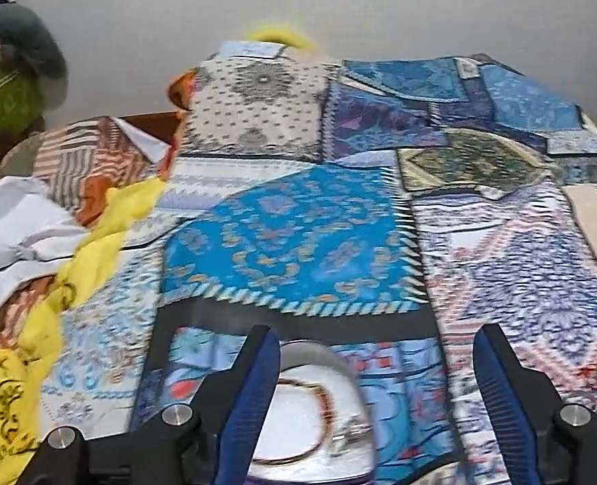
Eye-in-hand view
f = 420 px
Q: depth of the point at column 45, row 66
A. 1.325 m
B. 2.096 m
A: A.
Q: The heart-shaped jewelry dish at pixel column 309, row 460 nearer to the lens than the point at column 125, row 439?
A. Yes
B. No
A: B.
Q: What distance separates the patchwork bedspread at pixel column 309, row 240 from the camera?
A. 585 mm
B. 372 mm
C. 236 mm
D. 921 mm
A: B.
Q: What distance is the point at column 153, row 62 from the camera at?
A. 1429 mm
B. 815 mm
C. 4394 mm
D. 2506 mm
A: A.
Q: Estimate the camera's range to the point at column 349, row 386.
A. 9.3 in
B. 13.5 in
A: A.
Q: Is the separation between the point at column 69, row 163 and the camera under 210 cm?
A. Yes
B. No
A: A.
